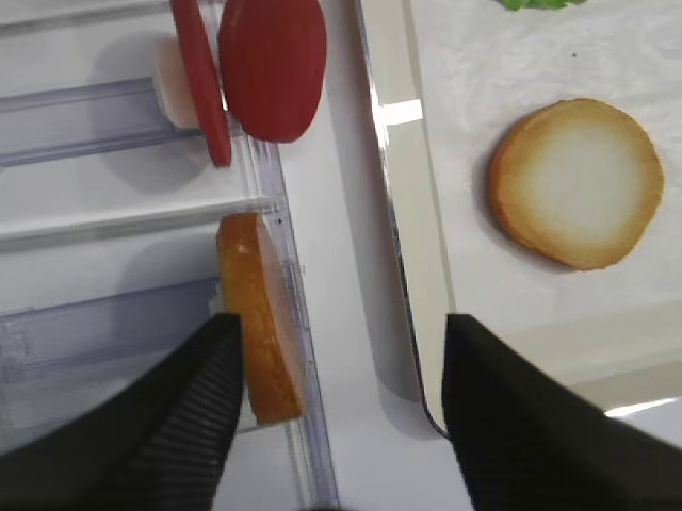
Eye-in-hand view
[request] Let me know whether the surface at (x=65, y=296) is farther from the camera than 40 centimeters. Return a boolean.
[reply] false
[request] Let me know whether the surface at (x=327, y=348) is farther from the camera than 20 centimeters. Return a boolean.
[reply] true
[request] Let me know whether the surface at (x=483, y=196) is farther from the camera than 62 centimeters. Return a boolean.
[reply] false
